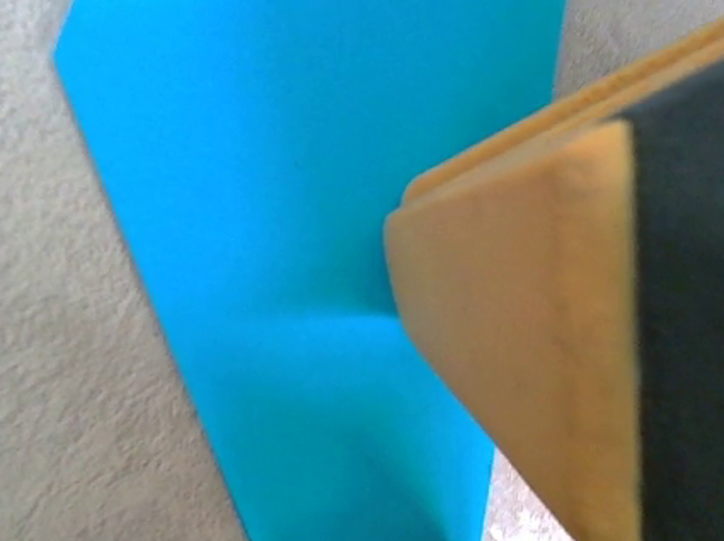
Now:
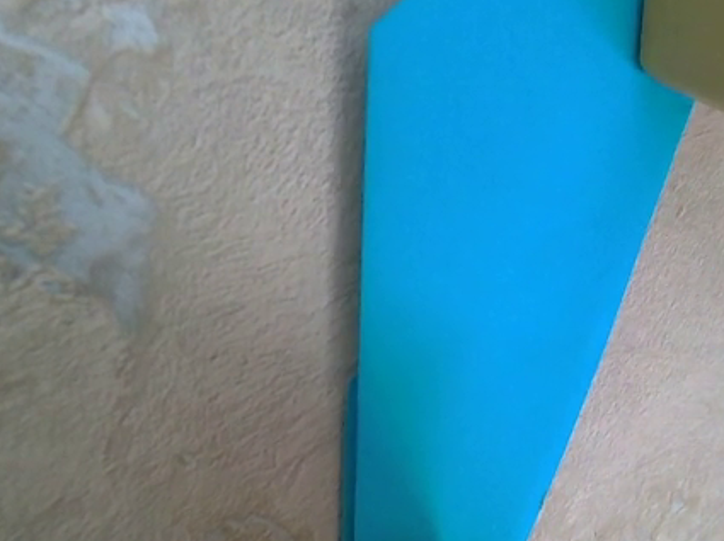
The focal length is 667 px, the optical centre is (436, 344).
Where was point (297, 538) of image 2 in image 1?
out of view
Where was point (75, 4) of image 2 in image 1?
out of view
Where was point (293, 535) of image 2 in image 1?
out of view
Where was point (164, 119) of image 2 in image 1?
out of view
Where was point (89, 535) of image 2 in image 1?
out of view
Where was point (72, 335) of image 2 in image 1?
out of view
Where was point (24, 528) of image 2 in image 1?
out of view
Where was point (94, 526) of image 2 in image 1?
out of view
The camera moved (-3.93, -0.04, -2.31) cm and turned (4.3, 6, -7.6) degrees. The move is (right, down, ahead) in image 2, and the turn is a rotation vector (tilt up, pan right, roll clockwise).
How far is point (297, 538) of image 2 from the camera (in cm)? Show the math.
Match in image 1: out of view, so can't triangulate
Depth ≈ 8.1 cm
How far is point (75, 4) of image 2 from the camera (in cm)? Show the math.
Match in image 1: out of view, so can't triangulate
Depth ≈ 5.8 cm
